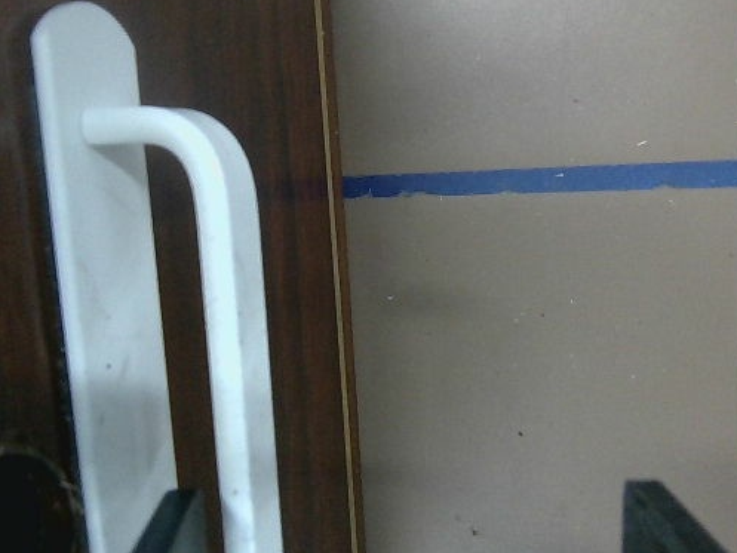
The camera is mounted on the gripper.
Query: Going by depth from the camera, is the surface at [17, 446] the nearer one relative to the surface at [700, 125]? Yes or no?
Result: yes
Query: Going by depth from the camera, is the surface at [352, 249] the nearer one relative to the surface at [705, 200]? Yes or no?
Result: no
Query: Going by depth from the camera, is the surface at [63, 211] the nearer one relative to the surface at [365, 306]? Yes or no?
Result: yes
